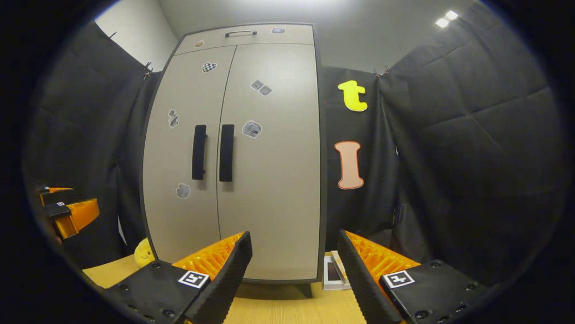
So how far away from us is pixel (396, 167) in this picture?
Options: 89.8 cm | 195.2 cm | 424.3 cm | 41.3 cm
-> 89.8 cm
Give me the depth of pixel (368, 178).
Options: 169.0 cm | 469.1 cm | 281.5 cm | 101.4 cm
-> 101.4 cm
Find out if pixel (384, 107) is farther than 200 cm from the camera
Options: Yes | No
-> No
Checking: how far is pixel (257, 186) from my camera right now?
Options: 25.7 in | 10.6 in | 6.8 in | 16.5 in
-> 16.5 in
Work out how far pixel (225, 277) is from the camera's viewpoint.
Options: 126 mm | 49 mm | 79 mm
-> 79 mm
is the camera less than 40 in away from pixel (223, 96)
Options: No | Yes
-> Yes
